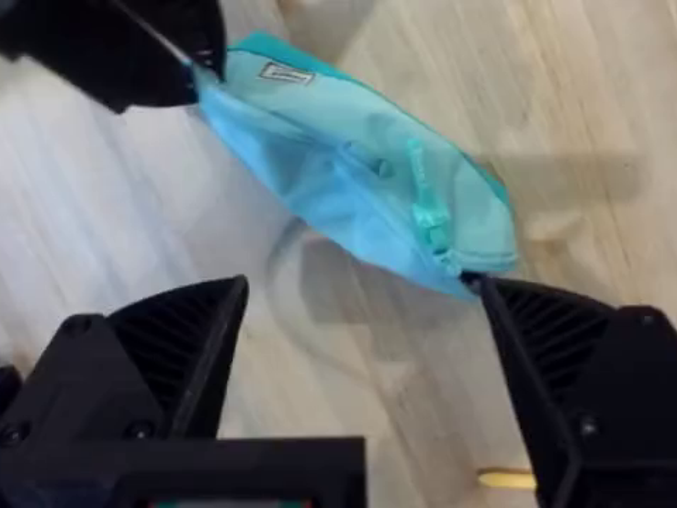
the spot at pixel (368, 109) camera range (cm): 30
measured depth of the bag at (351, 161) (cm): 29
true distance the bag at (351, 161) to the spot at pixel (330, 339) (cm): 16
